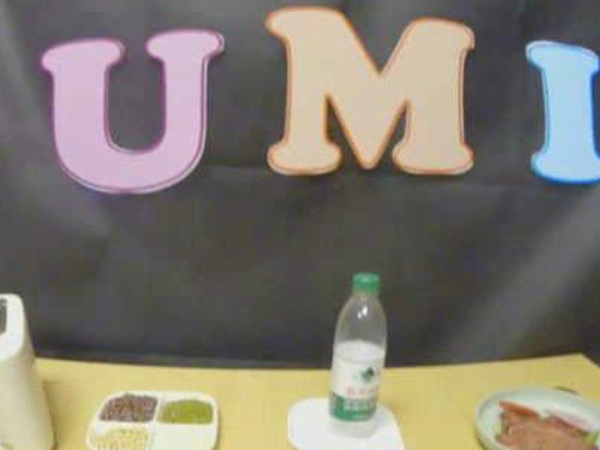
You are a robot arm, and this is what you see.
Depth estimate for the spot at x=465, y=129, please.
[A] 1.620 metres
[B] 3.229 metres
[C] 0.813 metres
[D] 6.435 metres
[C]

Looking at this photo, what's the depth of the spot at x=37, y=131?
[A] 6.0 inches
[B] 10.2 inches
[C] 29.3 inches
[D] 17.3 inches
[C]

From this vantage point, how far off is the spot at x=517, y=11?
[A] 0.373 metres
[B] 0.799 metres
[B]

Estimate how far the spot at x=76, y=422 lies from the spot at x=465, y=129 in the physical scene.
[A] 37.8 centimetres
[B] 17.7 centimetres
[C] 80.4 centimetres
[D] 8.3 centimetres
[C]

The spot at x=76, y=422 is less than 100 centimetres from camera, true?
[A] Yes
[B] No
[A]

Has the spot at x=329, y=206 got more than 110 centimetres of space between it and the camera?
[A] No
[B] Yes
[A]

